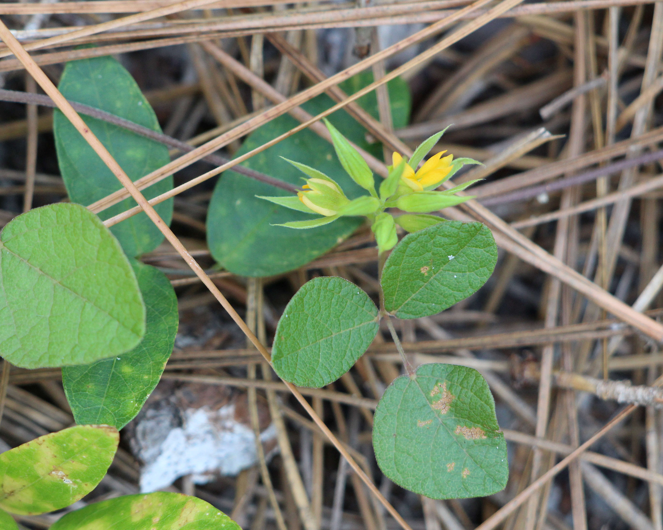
The real width of the leaf with brown spot at (445, 436) is roughly 23 millimetres.
The actual distance between the leaf with brown spot at (445, 436) and the green leaf at (258, 217) is close to 55 millimetres.
Of the two, the leaf with brown spot at (445, 436) and the white debris on ground, the farther is the white debris on ground.
Edge to edge, the green leaf at (258, 217) spans 27 millimetres.
The overall length of the green leaf at (258, 217) works out to 49 millimetres.
The overall length of the white debris on ground works out to 28 millimetres.
The camera depth at the green leaf at (258, 217) is 130 millimetres.
